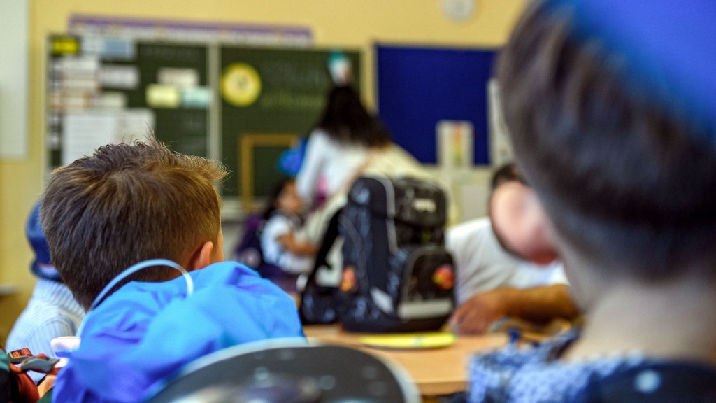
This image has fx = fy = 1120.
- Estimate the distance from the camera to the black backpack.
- 2.73 meters
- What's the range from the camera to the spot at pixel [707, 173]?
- 1.26 meters
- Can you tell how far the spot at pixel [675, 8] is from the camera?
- 1.25 meters
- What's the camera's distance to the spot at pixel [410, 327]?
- 2.68 meters
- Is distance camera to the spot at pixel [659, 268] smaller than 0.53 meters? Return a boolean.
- false
